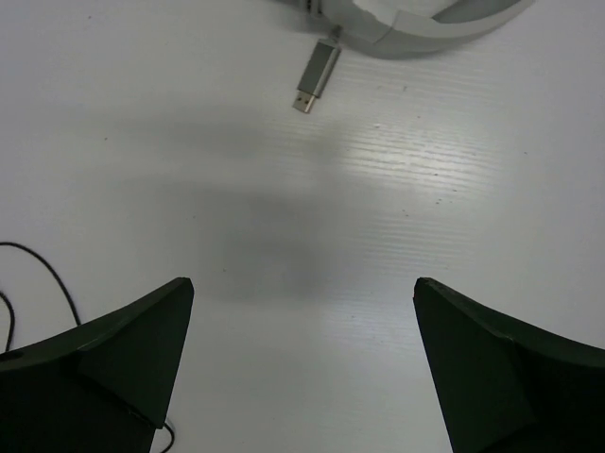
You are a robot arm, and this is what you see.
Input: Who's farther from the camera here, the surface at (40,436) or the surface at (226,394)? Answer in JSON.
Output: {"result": "surface at (226,394)"}
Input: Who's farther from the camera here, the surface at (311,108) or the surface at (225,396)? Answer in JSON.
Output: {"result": "surface at (225,396)"}
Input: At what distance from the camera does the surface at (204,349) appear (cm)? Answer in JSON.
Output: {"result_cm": 29.8}
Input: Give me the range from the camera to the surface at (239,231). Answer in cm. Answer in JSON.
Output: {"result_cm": 27.6}
